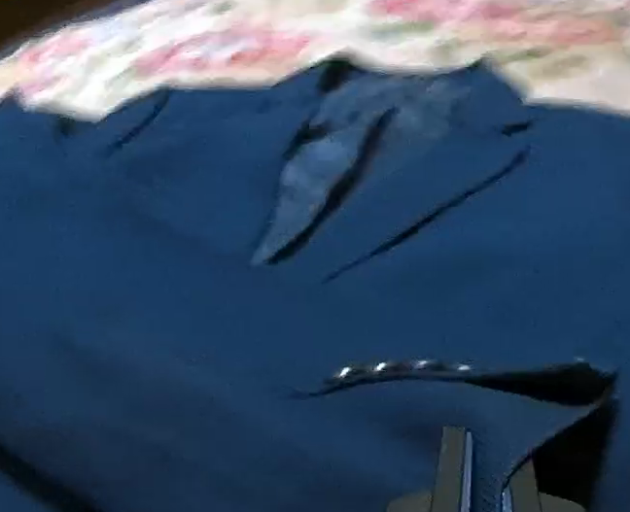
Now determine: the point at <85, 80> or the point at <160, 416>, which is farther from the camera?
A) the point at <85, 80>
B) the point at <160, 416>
A

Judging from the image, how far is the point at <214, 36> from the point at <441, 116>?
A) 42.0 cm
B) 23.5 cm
A

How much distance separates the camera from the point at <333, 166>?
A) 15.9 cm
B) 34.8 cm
B

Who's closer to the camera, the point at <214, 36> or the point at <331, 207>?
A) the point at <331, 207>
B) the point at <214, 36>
A

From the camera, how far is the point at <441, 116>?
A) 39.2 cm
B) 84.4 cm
A

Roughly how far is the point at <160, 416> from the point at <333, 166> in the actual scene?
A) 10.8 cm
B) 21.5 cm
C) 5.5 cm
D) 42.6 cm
B

